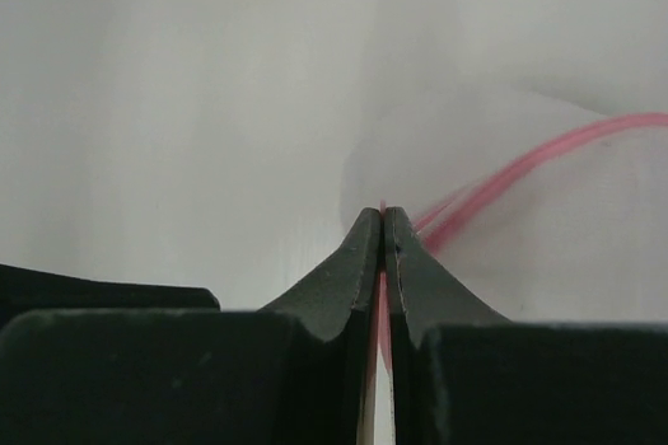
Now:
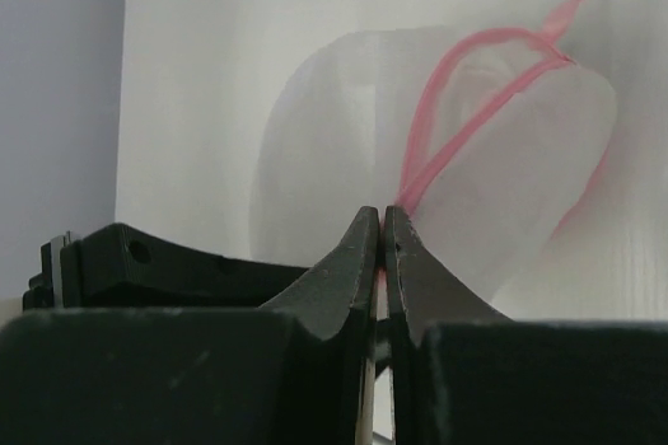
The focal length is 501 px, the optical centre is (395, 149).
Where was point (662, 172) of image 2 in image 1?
hidden
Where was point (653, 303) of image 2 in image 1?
hidden
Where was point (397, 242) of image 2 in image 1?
on the gripper
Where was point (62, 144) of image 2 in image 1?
out of view
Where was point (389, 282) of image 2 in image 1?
on the gripper
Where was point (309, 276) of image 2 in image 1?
on the gripper
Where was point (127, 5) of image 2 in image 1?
out of view
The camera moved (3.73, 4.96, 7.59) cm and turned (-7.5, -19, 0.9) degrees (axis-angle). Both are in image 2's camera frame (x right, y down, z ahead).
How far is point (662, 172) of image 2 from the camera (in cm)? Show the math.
In image 1: hidden, so can't triangulate
Estimated depth ≈ 25.7 cm
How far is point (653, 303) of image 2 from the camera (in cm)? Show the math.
In image 1: hidden, so can't triangulate
Estimated depth ≈ 25.7 cm
